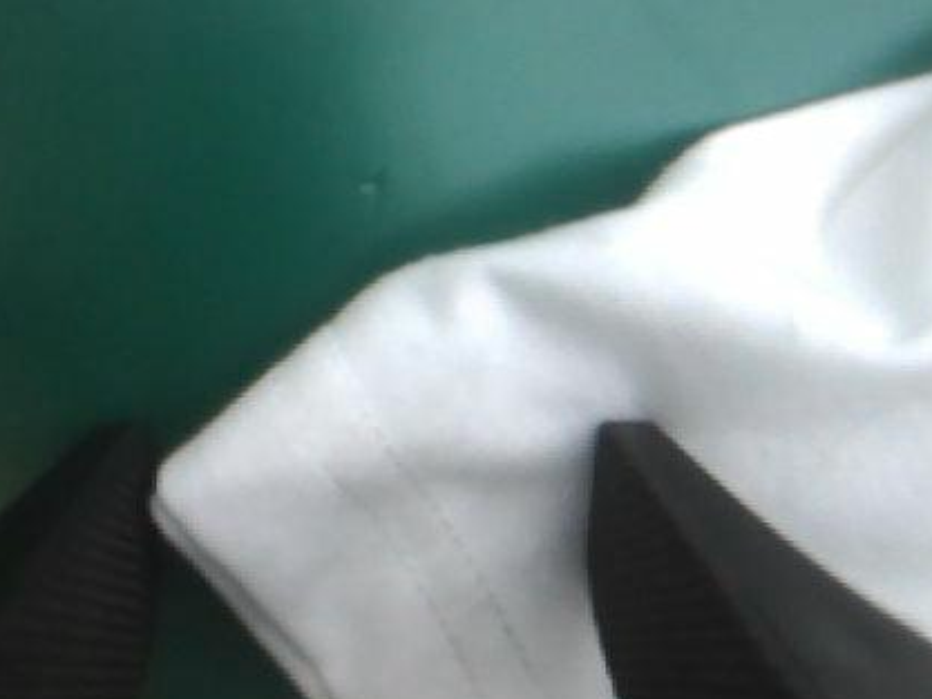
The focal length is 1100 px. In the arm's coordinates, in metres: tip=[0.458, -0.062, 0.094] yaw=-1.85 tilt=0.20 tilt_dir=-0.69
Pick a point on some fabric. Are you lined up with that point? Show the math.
Fabric: pixel (845, 304)
Where the gripper would land: (387, 500)
Offset right in the picture ≈ 0.049 m
Offset up in the picture ≈ 0.020 m
Picture right, in the arm's axes = (cos(yaw), sin(yaw)) = (cos(-1.85), sin(-1.85)) = (-0.276, -0.961)
Picture up, in the arm's axes = (-sin(yaw), cos(yaw)) = (0.961, -0.276)
Move = offset right * picture right + offset up * picture up = 0.049 * (-0.276, -0.961) + 0.020 * (0.961, -0.276) = (0.006, -0.053) m
Goal = tip + move = (0.458, -0.062) + (0.006, -0.053) = (0.464, -0.115) m
Distance to move = sqrt(0.006^2 + (-0.053)^2) = 0.053 m
Lined up (within 0.02 m)? 0.053 >= 0.02, so no
